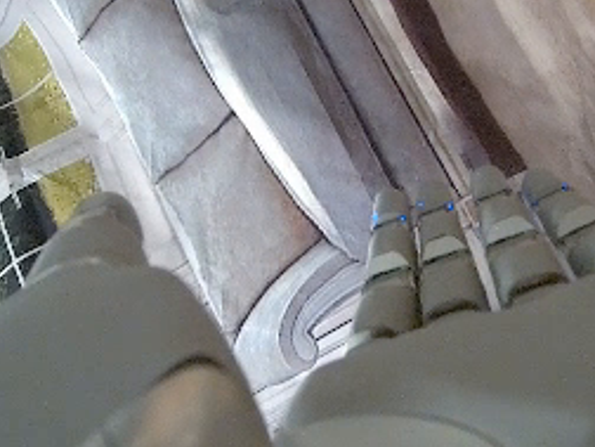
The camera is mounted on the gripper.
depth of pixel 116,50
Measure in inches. Approx. 25.5 in.
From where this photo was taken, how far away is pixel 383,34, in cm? Approx. 53.0 cm.
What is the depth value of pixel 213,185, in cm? Approx. 62.4 cm.
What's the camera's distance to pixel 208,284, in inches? Approx. 25.1 in.
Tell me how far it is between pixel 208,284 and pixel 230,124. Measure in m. Approx. 0.175 m.
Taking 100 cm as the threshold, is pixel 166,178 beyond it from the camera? No.
